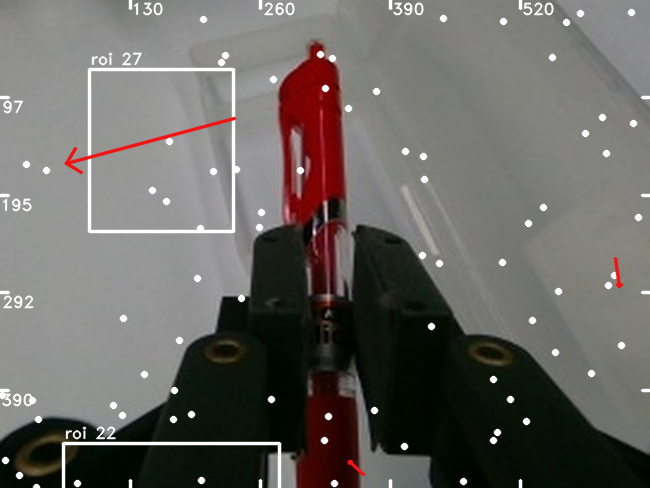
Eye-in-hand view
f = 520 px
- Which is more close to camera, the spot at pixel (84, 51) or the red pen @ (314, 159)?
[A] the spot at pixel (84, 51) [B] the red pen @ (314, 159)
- B
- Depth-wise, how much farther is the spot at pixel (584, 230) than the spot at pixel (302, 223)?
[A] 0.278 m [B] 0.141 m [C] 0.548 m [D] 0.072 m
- D
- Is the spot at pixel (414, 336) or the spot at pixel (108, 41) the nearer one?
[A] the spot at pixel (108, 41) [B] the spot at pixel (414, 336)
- B
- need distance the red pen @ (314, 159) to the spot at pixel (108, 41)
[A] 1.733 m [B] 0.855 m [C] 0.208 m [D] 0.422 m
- C
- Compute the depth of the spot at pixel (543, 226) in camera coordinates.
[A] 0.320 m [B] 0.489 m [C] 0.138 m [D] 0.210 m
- D
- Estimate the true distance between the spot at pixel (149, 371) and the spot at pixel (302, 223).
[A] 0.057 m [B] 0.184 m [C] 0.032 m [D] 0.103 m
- D
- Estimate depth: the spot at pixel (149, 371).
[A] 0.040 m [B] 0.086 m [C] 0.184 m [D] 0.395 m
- C
